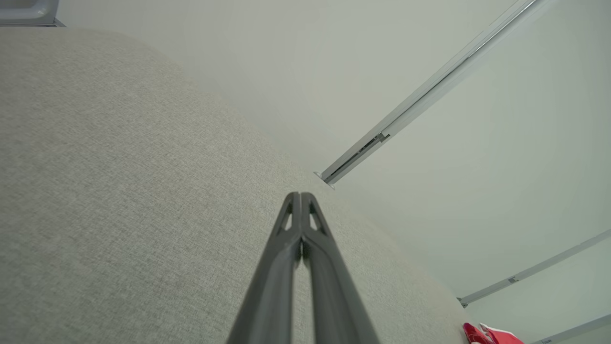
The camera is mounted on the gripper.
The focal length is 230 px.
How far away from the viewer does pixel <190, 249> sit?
0.183 m
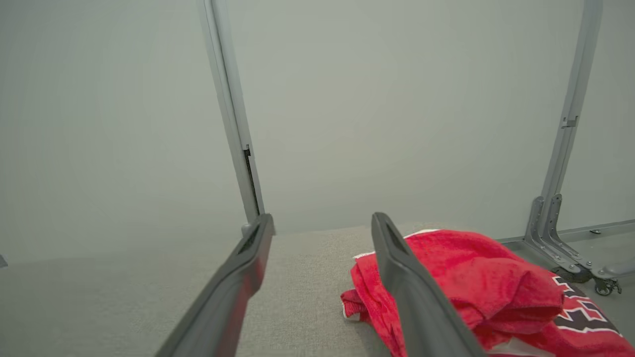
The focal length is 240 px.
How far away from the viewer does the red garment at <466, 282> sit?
0.206 m
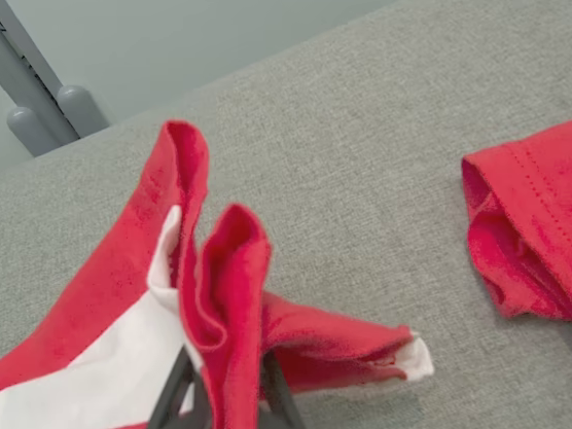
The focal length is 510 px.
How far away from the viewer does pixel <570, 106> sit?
0.237 m
